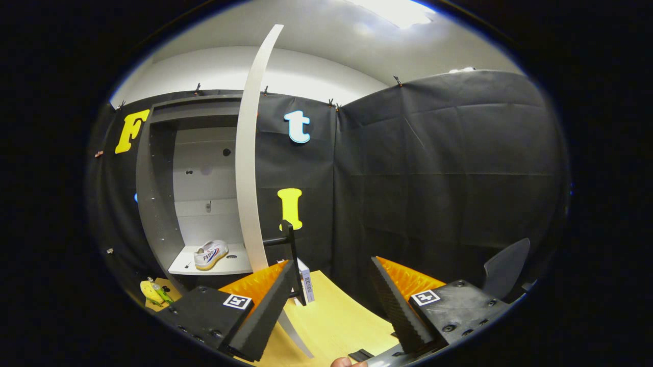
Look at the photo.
> Is pixel <461, 121> located more distant from the camera compared to pixel <228, 289>? Format: JSON
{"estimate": true}
> is the camera less than 1 m away from the small white box at pixel <305, 283>
Format: JSON
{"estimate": true}
> What distance is pixel <441, 115> from the camera at, in metres? Format: JSON
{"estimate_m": 0.575}
> Next: pixel <446, 103> or pixel <217, 258>, which is closer to the camera? Format: JSON
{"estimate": "pixel <217, 258>"}
> distance camera the shoe cabinet at pixel <196, 193>
Measure in metres. Format: JSON
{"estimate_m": 0.544}
